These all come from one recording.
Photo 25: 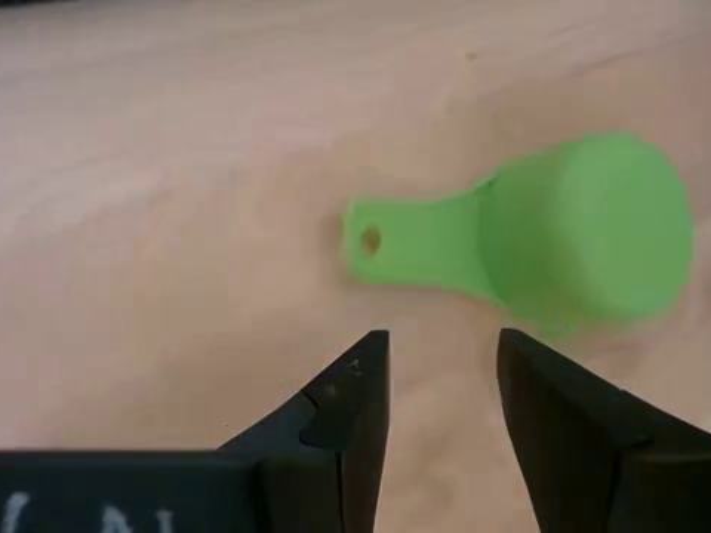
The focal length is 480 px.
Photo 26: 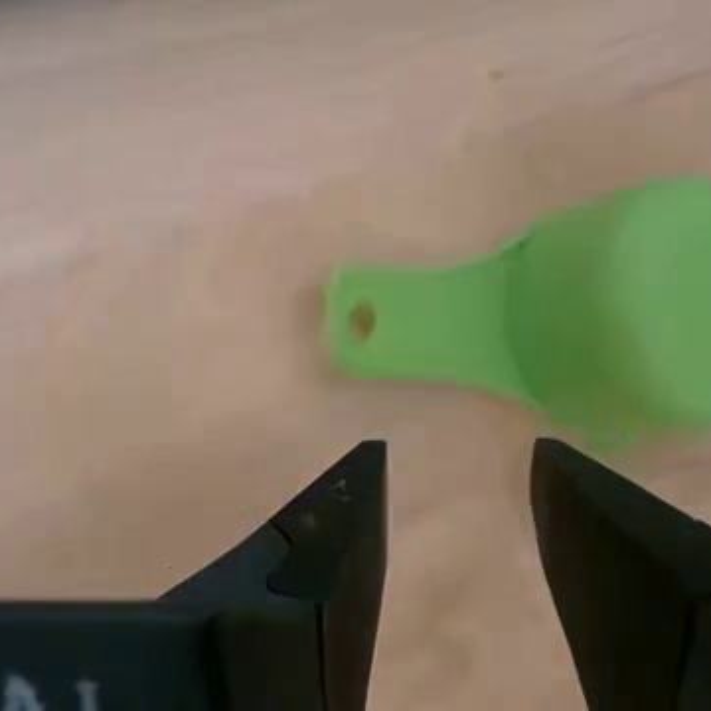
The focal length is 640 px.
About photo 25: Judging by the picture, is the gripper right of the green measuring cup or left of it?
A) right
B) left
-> B)
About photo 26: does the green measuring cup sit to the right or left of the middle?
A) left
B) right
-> B)
